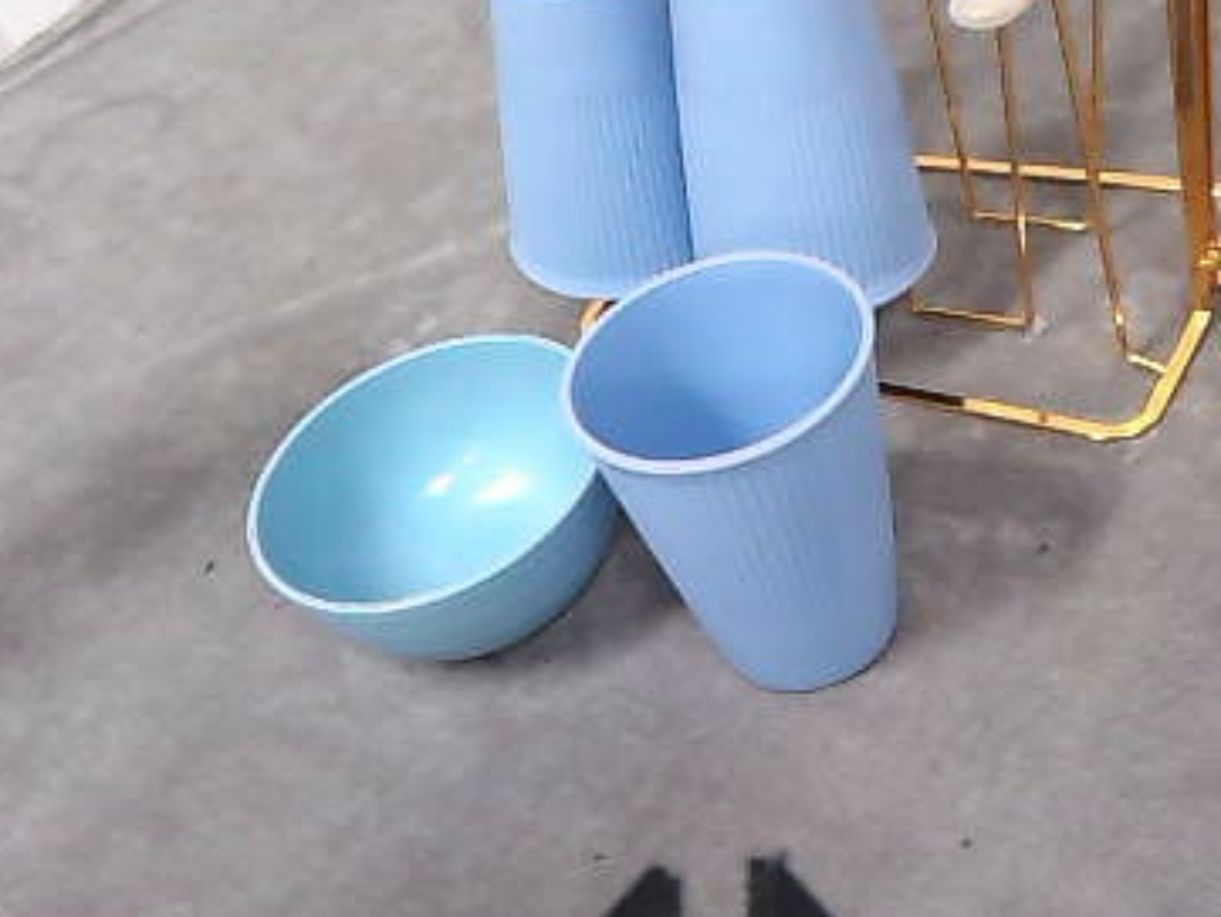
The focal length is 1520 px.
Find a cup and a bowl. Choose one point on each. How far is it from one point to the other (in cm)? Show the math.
Cup: pixel (722, 387), depth: about 42.7 cm
Bowl: pixel (434, 512), depth: about 52.1 cm
Offset across the image: about 10.3 cm
Depth offset = 52.1 - 42.7 = 9.4 cm
Straight-line distance = sqrt(offset across the image^2 + depth offset^2) = sqrt(10.3^2 + 9.4^2) = 13.9 cm
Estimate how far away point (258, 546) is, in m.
0.47
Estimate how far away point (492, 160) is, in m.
0.70
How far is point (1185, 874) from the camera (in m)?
0.38
